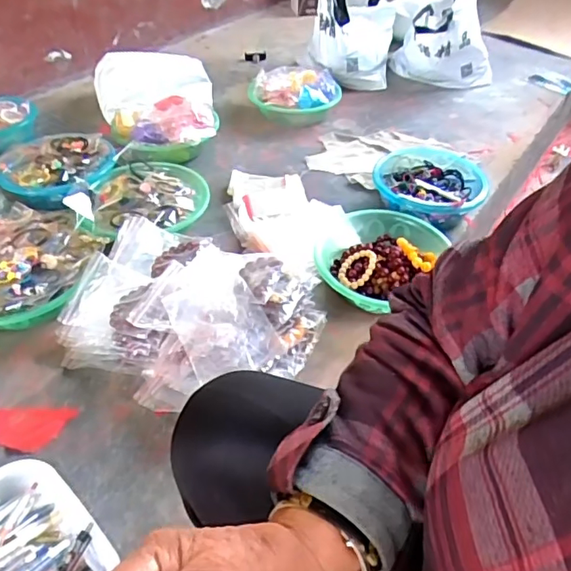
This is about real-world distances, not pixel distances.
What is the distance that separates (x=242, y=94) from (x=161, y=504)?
115.4cm

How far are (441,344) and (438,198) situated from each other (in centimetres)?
73.6

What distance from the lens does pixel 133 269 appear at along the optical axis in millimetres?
813

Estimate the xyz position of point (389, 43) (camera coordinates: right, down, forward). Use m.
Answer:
(0.325, -0.756, 1.577)

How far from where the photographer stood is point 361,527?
0.906 ft

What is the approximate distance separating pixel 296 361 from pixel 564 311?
557 millimetres

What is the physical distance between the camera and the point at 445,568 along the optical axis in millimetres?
257

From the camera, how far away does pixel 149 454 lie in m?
0.694

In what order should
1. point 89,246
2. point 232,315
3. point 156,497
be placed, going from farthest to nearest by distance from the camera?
point 89,246 > point 232,315 > point 156,497

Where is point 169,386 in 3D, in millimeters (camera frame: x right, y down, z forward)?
(-162, 140, 741)

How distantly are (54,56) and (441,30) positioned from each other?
1079 mm

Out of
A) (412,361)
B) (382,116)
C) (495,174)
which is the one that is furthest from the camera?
(382,116)

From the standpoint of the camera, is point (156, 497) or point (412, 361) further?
point (156, 497)

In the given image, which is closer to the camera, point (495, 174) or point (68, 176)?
point (68, 176)

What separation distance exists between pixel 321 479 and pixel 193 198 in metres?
0.781

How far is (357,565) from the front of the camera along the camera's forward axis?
27.7cm

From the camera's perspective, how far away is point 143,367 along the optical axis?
2.473 feet

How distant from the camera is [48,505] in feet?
1.962

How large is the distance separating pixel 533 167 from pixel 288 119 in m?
0.731

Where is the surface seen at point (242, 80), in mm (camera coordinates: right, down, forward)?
(-131, -629, 1562)

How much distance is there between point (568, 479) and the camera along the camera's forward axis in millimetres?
202

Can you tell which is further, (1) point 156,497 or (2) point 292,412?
(1) point 156,497

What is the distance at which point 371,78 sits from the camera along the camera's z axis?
1511 millimetres
